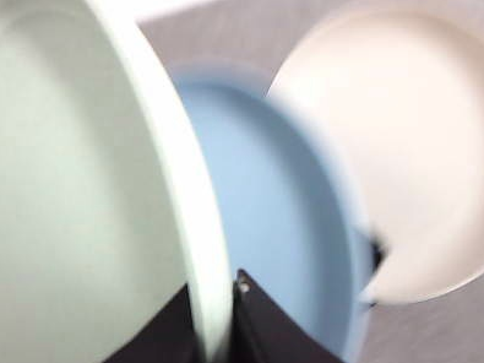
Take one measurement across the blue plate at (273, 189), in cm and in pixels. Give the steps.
True size ≈ 16.1 cm
Opposite edges: (194, 75), (357, 351)
Size in the image = sqrt((357 - 194)^2 + (351 - 75)^2) = 321 px
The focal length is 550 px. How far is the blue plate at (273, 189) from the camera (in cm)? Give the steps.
Distance = focal length * true size / size in the image = 550 * 16.1 / 321 = 27.6 cm
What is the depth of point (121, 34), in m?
0.107
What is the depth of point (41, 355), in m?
0.192
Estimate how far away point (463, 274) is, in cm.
35.1
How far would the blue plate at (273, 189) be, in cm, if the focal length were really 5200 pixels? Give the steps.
Distance = focal length * true size / size in the image = 5200 * 16.1 / 321 = 260.8 cm
